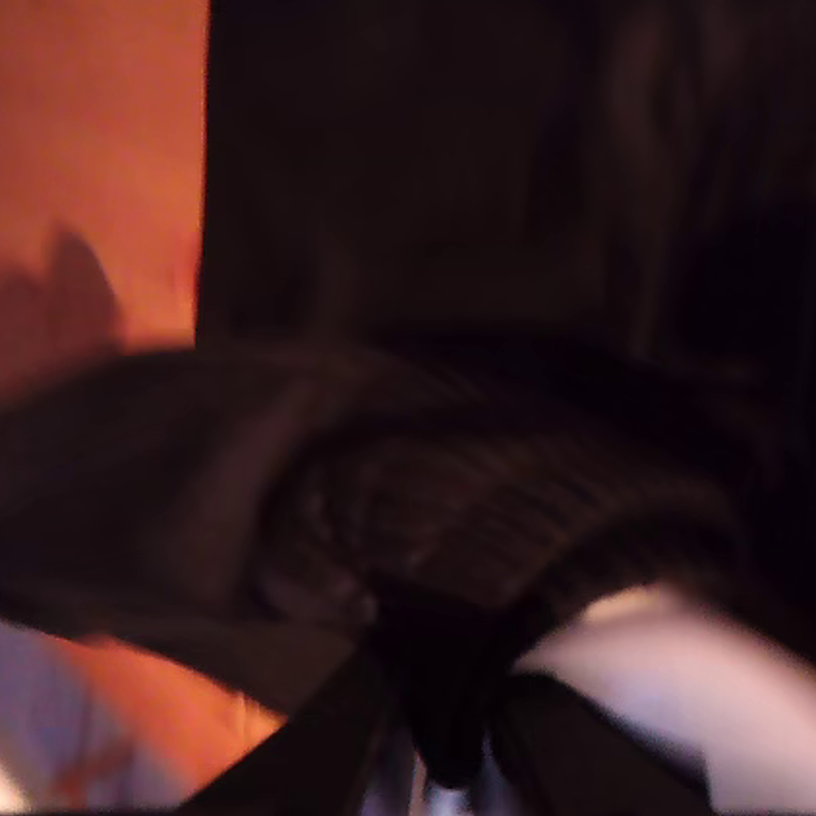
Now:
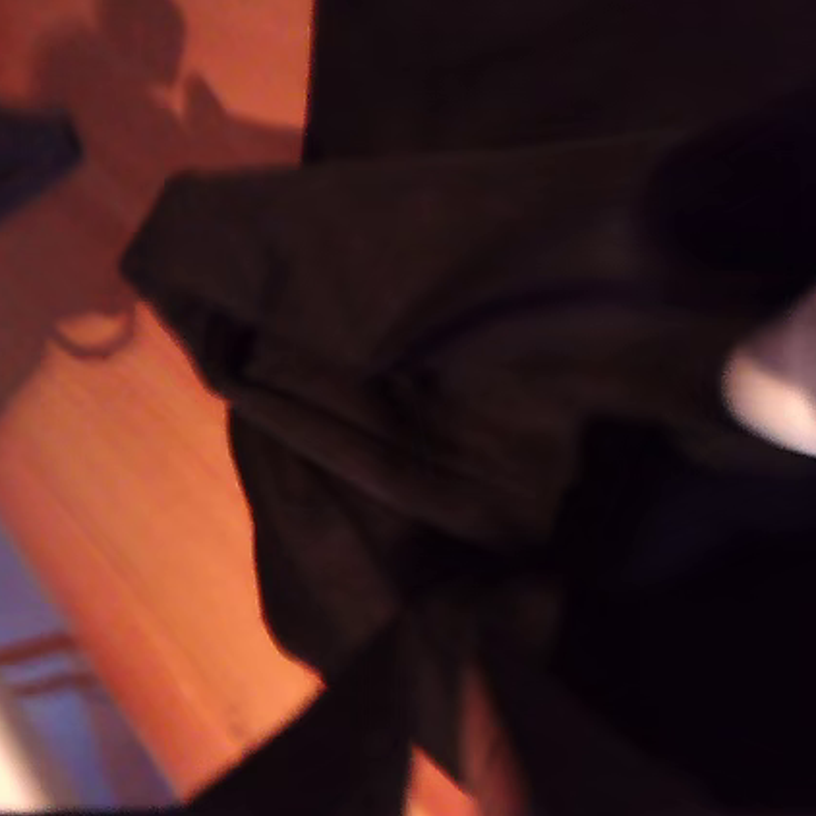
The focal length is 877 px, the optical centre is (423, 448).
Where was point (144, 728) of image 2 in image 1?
[117, 725]
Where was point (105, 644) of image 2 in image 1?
[78, 664]
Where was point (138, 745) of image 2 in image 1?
[114, 743]
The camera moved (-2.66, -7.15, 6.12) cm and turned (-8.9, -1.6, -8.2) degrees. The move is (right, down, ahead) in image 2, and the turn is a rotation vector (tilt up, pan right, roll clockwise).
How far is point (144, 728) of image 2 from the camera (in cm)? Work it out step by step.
Match in image 1: (117, 725)
Lens distortion: small
With the camera's turn undone = (117, 725) rotated by (8.9, 1.6, 8.2) degrees = (128, 537)
Parallax in y = 537 - 728 = -191 px
Pixels from centre = 537 - 448 = 89 px
Depth = (focal length * move down - pixels from centre * move ahead) / parallax = (877 * (-7.15) - 89 * 6.12) / (-191) = (-6270.55 - 544.68) / (-191) = -6815.23 / (-191) = 35.7 cm
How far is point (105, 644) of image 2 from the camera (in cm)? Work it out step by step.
Match in image 1: (78, 664)
Lens distortion: small
With the camera's turn undone = (78, 664) rotated by (8.9, 1.6, 8.2) degrees = (96, 475)
Parallax in y = 475 - 644 = -169 px
Pixels from centre = 475 - 448 = 27 px
Depth = (focal length * move down - pixels from centre * move ahead) / parallax = (877 * (-7.15) - 27 * 6.12) / (-169) = (-6270.55 - 165.24) / (-169) = -6435.79 / (-169) = 38.1 cm
